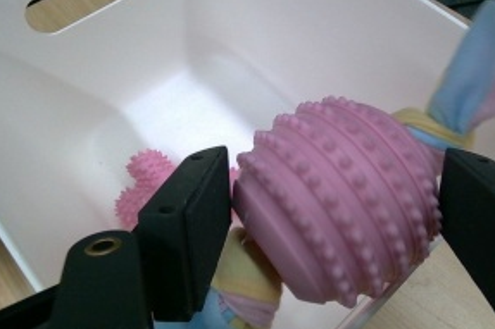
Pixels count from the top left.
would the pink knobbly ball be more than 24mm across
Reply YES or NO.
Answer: YES
